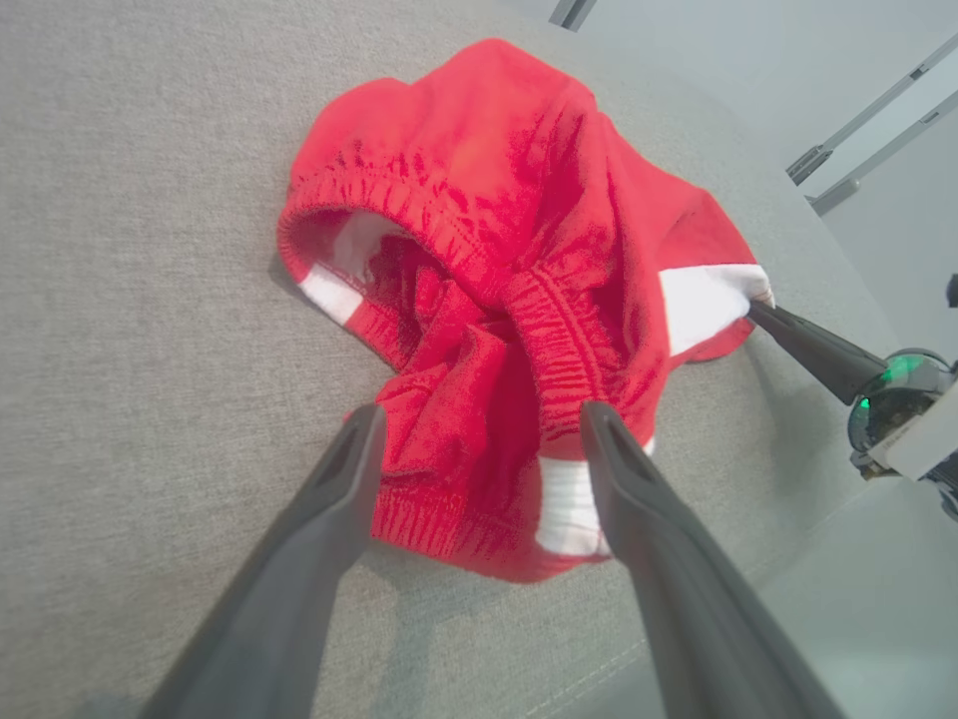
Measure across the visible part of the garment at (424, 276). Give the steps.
True size ≈ 12.8 cm
Opposite edges: (288, 190), (653, 421)
Size in the image = √((653 − 288)² + (421 − 190)²) = 432 px
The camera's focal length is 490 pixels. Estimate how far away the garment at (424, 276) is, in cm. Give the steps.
Distance from the camera = focal length × true size ÷ size in the image = 490 × 12.8 ÷ 432 = 14.5 cm
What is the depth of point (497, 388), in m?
0.140
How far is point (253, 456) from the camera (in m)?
0.149
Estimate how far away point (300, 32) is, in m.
0.236
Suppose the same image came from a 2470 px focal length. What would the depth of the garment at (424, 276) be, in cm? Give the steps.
Distance from the camera = focal length × true size ÷ size in the image = 2470 × 12.8 ÷ 432 = 73.2 cm
